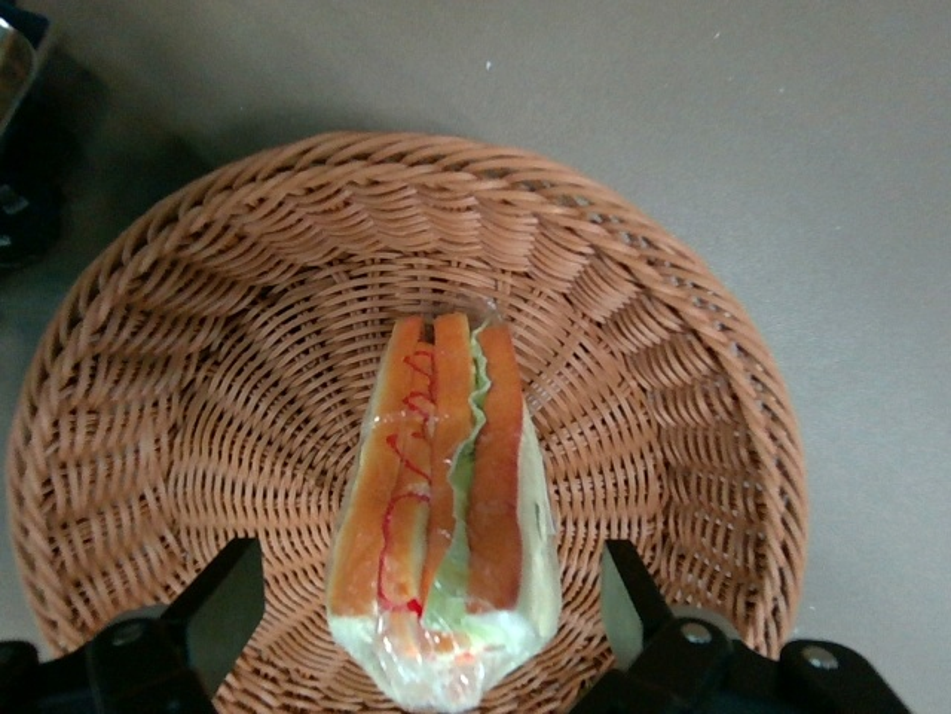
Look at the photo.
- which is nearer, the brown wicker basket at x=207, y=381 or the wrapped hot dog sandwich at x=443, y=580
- the wrapped hot dog sandwich
